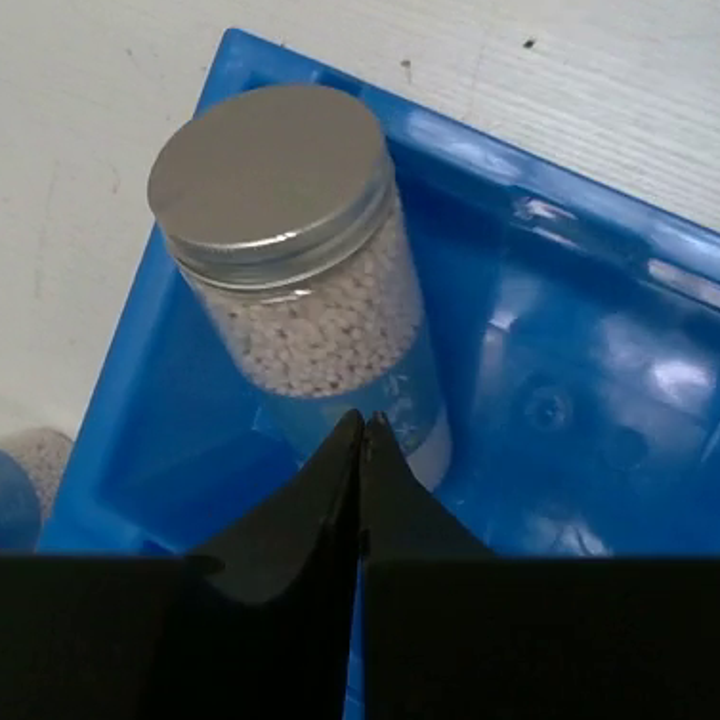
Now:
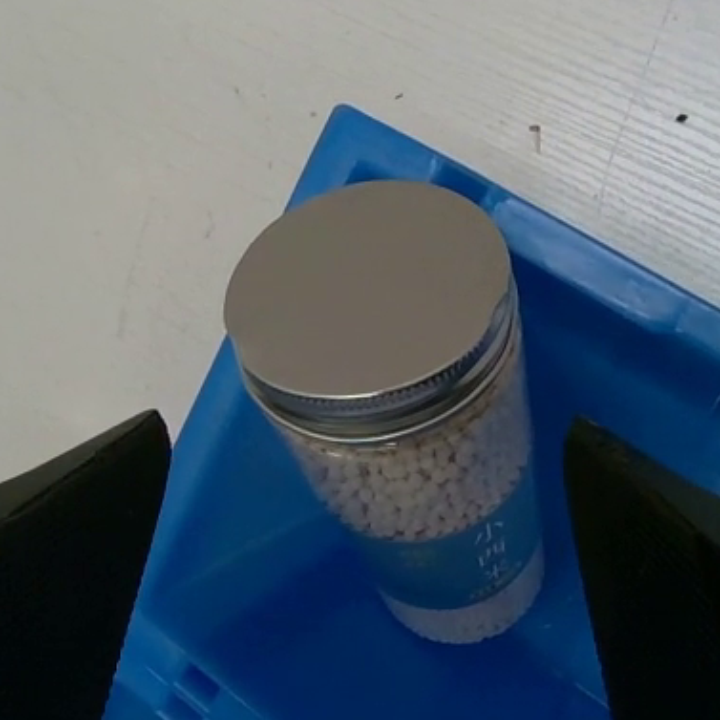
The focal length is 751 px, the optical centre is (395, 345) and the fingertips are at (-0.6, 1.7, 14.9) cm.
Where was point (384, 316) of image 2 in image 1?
[283, 183]
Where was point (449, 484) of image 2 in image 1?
[353, 330]
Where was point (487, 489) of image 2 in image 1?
[386, 340]
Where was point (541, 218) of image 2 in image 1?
[408, 106]
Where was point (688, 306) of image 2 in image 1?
[530, 165]
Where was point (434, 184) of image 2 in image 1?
[317, 84]
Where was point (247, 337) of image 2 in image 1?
[172, 208]
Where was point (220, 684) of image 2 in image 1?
[175, 549]
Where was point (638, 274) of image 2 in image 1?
[492, 146]
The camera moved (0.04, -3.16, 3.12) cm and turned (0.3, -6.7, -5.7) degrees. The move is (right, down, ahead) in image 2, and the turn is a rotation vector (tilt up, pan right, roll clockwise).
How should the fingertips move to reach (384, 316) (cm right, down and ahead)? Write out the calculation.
In image 1: (283, 183)
Lens distortion: small
Without the rotation = (283, 183) rotated by (-0.3, 6.7, 5.7) degrees = (388, 183)
Shift in y = 183 − 316 = -133 px
Pixels from centre = 183 − 345 = -162 px
Depth = (focal length × move down − pixels from centre × move ahead) ÷ shift = (751 × (-3.16) − (-162) × 3.12) ÷ (-133) = (-2373.16 − (-505.44)) ÷ (-133) = -1867.72 ÷ (-133) = 14.0 cm
Right of the camera = (x − centre x) × depth ÷ focal length = (384 − 395) × 14.0 ÷ 751 = -0.2 cm
Down from the camera = (y − centre y) × depth ÷ focal length = (316 − 345) × 14.0 ÷ 751 = -0.5 cm
From the fingertips = (right, down, depth) − fingertips = (-0.2, -0.5, 14.0) − (-0.6, 1.7, 14.9) = (0.4, -2.2, -0.9) cm
Is that point where the fingertips would close? no
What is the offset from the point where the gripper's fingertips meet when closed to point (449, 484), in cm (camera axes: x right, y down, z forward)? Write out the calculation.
In image 1: (353, 330)
Lens distortion: small
Without the rotation = (353, 330) rotated by (-0.3, 6.7, 5.7) degrees = (442, 334)
Shift in y = 334 − 484 = -150 px
Pixels from centre = 334 − 345 = -11 px
Depth = (focal length × move down − pixels from centre × move ahead) ÷ shift = (751 × (-3.16) − (-11) × 3.12) ÷ (-150) = (-2373.16 − (-34.32)) ÷ (-150) = -2338.84 ÷ (-150) = 15.6 cm
Right of the camera = (x − centre x) × depth ÷ focal length = (449 − 395) × 15.6 ÷ 751 = 1.1 cm
Down from the camera = (y − centre y) × depth ÷ focal length = (484 − 345) × 15.6 ÷ 751 = 2.9 cm
From the fingertips = (right, down, depth) − fingertips = (1.1, 2.9, 15.6) − (-0.6, 1.7, 14.9) = (1.7, 1.2, 0.7) cm
Is that point where the fingertips would close? maybe
